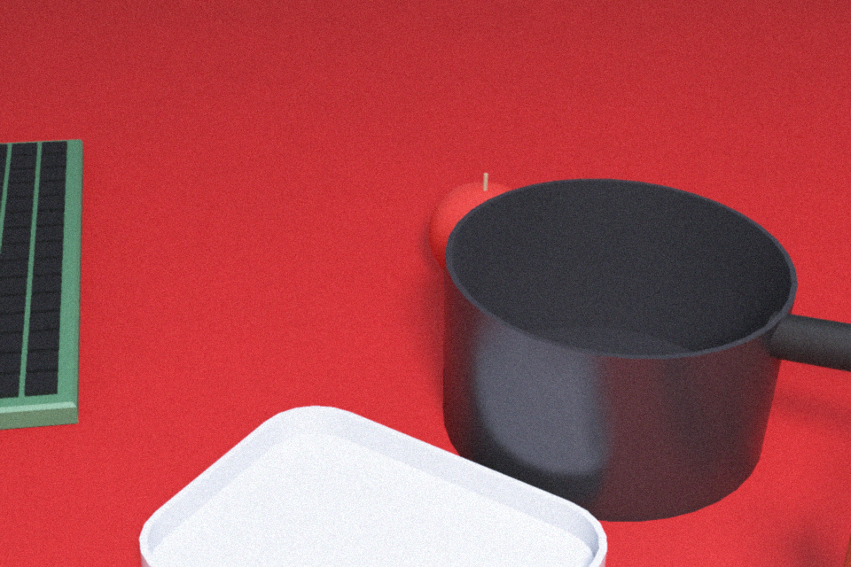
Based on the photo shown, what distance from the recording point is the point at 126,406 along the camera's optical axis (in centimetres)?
78.9

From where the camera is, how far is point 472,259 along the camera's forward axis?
79.3cm

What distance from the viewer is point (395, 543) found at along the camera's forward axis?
701 mm

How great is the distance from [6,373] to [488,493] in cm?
25.6

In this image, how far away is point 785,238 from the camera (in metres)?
0.96

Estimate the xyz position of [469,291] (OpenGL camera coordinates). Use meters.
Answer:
(0.023, -0.004, -0.799)

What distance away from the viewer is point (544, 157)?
1045 millimetres

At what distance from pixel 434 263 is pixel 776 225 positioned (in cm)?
22.5

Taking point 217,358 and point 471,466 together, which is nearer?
point 471,466

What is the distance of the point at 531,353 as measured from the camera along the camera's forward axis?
0.69 meters

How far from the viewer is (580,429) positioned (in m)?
0.70

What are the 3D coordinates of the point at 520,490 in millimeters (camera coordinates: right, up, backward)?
(45, -97, -716)

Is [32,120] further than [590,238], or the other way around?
[32,120]

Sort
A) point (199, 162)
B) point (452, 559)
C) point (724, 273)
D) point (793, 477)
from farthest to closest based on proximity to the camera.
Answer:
point (199, 162) > point (724, 273) > point (793, 477) > point (452, 559)

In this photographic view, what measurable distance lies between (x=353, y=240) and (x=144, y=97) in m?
0.25

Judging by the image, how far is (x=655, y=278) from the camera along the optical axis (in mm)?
835

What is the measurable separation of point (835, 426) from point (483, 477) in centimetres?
19.7

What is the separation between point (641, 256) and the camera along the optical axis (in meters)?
0.83

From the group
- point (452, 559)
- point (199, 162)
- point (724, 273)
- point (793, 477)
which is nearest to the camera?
point (452, 559)

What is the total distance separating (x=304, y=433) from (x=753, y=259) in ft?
0.80

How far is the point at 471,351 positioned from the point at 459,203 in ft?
0.56

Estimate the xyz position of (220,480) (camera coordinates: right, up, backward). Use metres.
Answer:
(-0.097, -0.093, -0.725)
